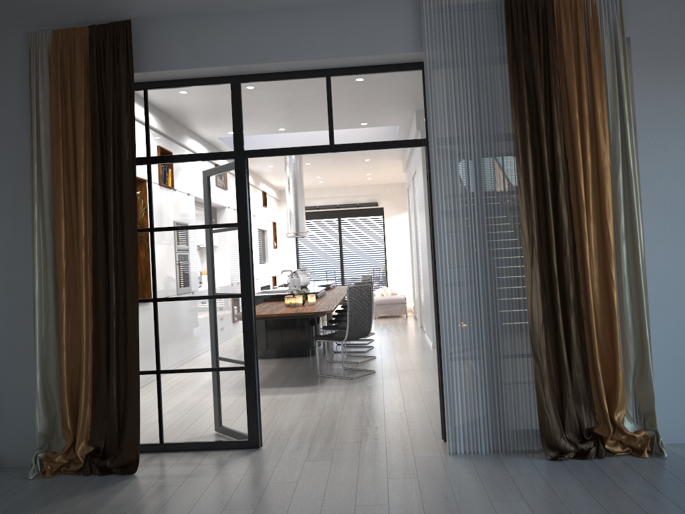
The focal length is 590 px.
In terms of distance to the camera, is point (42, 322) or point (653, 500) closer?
point (653, 500)

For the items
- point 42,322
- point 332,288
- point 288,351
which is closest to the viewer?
point 42,322

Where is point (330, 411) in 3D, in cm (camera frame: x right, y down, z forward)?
(-11, 148, 516)

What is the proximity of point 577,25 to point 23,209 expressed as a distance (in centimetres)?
399

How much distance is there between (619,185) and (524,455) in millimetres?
1850

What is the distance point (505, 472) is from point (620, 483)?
24.5 inches

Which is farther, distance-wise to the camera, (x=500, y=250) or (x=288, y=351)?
(x=288, y=351)

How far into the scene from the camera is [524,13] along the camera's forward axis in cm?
390

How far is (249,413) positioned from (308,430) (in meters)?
0.61

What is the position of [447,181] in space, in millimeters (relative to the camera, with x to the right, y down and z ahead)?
(700, -399, 3966)

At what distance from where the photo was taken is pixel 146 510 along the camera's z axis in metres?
3.28

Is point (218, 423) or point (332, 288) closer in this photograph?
point (218, 423)

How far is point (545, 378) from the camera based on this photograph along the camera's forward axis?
372 centimetres

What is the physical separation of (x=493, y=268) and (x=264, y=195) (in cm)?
1148

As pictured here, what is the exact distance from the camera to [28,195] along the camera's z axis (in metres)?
4.18

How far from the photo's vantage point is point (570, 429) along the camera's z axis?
3751 millimetres

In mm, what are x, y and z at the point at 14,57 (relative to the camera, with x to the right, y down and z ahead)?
(-2327, -1306, 4205)

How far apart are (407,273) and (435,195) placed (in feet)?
42.2

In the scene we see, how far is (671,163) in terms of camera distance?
3928mm

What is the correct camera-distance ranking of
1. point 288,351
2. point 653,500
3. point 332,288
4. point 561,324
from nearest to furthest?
1. point 653,500
2. point 561,324
3. point 288,351
4. point 332,288

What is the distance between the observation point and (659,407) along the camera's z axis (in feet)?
12.8

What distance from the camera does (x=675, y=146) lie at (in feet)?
12.9

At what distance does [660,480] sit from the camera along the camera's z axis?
3.29m
